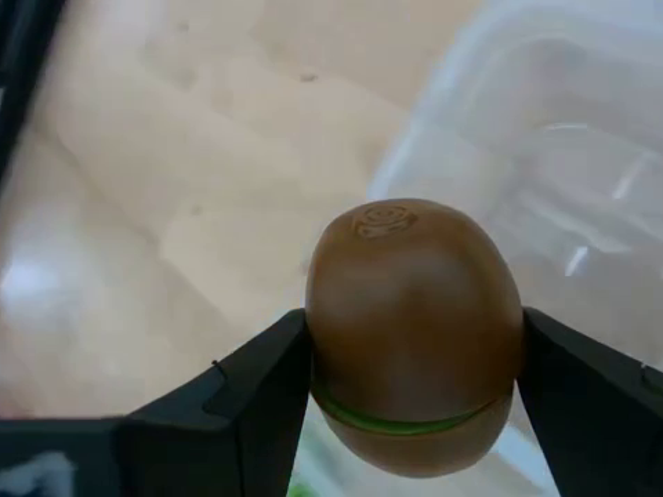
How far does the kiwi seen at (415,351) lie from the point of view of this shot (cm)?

7.9 centimetres.

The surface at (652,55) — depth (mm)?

144 millimetres.

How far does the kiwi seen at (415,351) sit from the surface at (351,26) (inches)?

7.2 inches.

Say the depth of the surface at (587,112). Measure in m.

0.154 metres.

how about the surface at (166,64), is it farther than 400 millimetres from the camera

No.

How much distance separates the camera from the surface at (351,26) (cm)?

21.4 centimetres.

